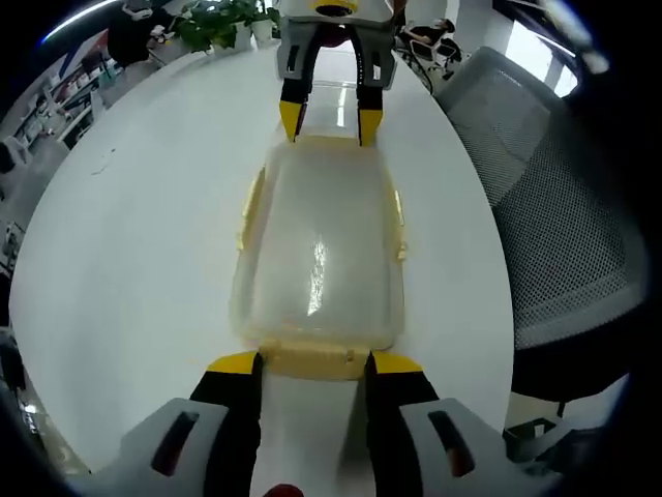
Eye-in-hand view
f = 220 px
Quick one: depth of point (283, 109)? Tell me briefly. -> Close to 17.2 cm.
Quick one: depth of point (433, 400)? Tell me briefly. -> Close to 6.0 cm.
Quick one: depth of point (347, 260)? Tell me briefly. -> Close to 14.1 cm.
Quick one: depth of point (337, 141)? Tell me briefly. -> Close to 21.0 cm.
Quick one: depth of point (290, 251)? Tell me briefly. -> Close to 14.3 cm.
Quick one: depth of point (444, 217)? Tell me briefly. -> Close to 17.0 cm.
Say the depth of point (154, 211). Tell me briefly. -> That's 17.0 cm.
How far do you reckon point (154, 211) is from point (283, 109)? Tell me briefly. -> 16.2 cm or so.
